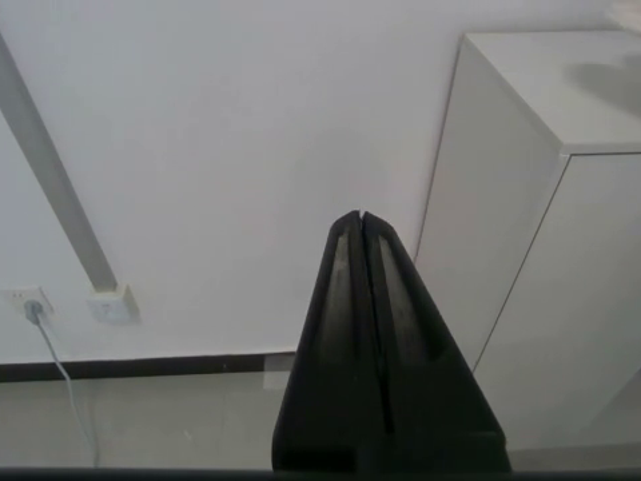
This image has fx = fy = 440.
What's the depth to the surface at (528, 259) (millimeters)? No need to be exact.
Roughly 420 mm

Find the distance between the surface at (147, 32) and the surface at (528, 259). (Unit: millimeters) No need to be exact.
Roughly 498 mm

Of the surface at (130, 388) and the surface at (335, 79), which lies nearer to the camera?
The surface at (335, 79)

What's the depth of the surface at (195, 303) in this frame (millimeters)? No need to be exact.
Roughly 862 mm

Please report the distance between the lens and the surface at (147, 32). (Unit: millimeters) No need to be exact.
Roughly 525 mm

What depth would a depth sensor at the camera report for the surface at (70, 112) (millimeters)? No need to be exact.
Roughly 586 mm

